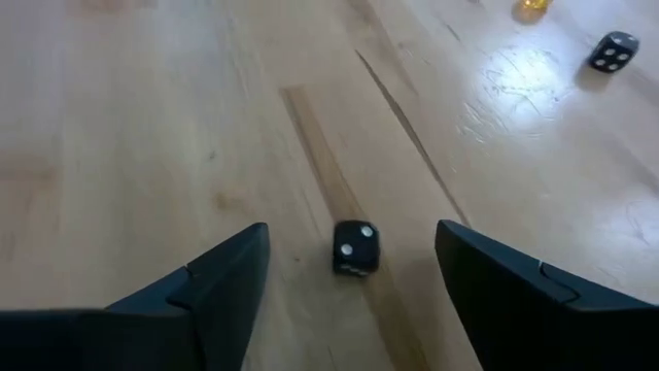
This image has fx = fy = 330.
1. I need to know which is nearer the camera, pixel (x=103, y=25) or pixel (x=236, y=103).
pixel (x=236, y=103)
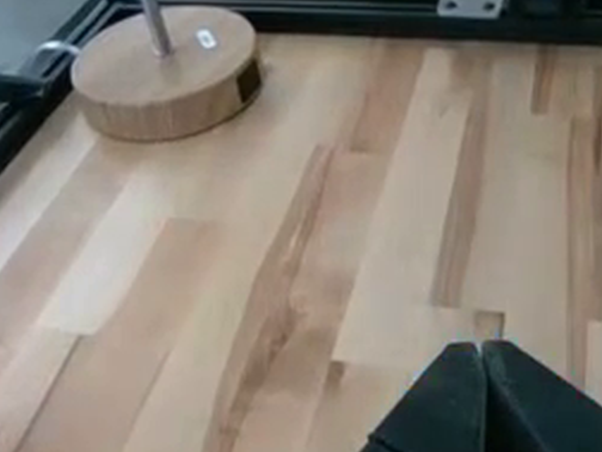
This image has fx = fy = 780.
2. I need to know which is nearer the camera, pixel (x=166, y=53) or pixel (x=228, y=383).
pixel (x=228, y=383)
